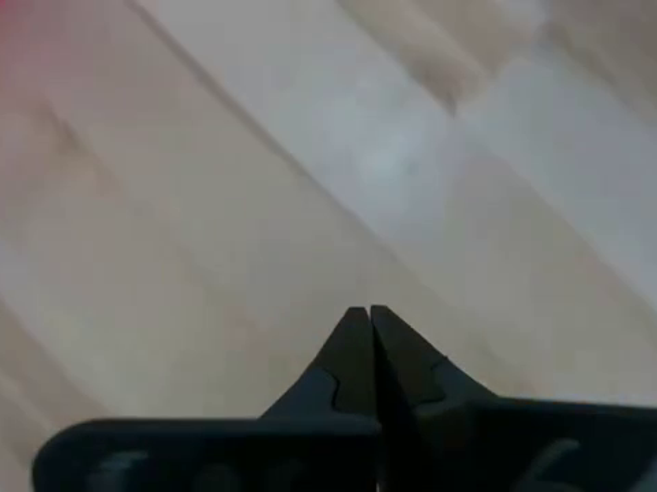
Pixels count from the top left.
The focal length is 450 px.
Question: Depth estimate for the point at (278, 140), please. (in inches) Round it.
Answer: 5 inches

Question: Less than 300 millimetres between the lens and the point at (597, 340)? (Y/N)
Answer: Y

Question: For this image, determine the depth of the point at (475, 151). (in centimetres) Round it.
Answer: 14 centimetres

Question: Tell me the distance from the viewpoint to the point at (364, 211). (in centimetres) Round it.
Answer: 14 centimetres

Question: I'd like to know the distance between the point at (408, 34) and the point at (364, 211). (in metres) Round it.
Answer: 0.06 metres

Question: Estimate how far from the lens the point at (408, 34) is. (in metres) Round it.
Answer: 0.14 metres

